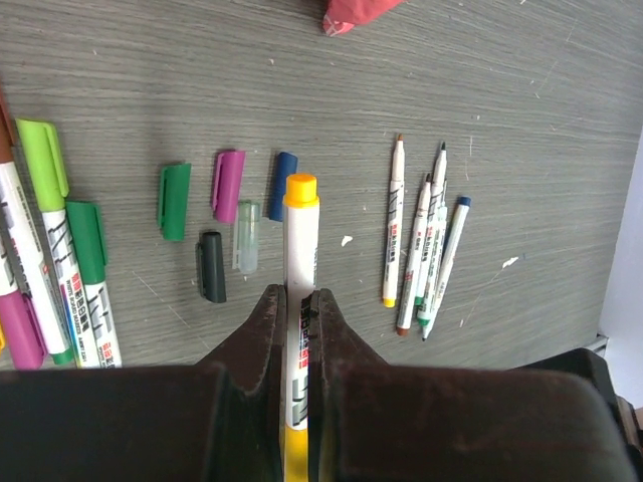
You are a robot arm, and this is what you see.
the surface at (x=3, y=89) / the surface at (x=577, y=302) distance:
645 millimetres.
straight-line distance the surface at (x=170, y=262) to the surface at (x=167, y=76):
98 millimetres.
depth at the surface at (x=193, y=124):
230 millimetres.
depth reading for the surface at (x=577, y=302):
589 millimetres.
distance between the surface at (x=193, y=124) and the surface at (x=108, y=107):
43 millimetres.
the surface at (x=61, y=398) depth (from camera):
32 millimetres.
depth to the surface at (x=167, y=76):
217 millimetres.
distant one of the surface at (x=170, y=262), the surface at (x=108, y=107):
The surface at (x=170, y=262).
